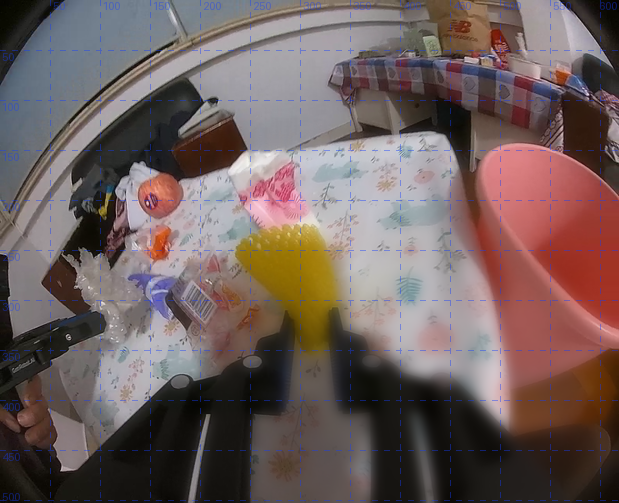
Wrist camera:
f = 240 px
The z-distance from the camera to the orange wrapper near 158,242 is twenty-seven centimetres.
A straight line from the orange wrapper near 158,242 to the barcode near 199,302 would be eighteen centimetres long.
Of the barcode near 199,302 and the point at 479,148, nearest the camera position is the barcode near 199,302.
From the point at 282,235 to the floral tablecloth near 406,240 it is ten centimetres.
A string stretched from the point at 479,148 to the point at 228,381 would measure one hundred nineteen centimetres.
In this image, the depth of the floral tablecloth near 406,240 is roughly eighteen centimetres.
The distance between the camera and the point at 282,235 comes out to fourteen centimetres.
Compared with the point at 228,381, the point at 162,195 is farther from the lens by twenty-seven centimetres.
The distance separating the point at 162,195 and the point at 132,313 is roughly twenty-one centimetres.
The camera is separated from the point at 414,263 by seventeen centimetres.
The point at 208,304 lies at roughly fifteen centimetres from the camera.
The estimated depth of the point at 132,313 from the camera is twenty-three centimetres.
